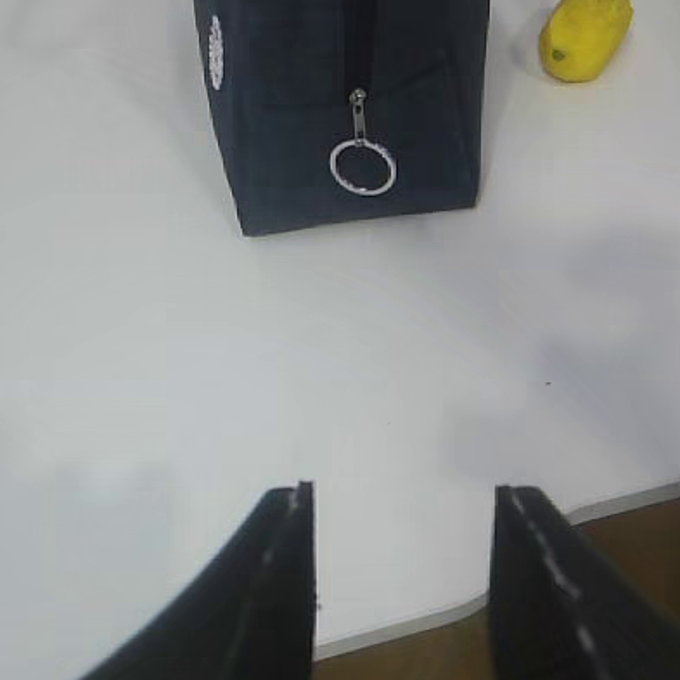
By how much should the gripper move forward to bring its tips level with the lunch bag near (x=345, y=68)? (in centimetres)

About 25.8 centimetres, forward only.

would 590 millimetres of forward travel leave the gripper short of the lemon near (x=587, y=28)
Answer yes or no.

No

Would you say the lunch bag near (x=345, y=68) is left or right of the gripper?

Looks like left.

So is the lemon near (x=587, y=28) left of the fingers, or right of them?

Right, I think.

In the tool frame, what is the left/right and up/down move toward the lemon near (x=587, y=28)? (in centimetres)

It's 10.5 centimetres to the right and 5.6 centimetres up in the gripper's frame.

